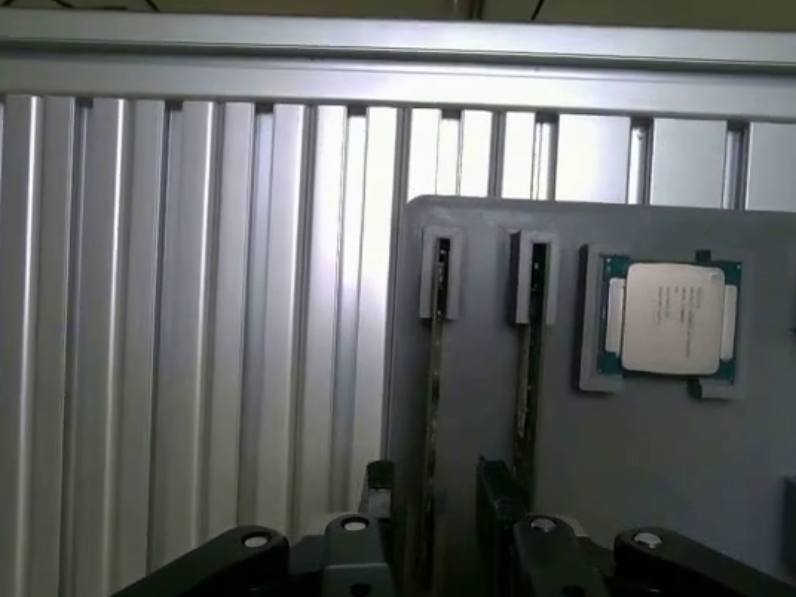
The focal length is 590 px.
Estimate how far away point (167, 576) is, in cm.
8.8
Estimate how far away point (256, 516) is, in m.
0.253
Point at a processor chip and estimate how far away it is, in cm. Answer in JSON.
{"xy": [674, 302], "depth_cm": 22.2}
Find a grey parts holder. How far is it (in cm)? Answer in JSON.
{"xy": [648, 453], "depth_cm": 23.7}
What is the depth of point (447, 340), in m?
0.240
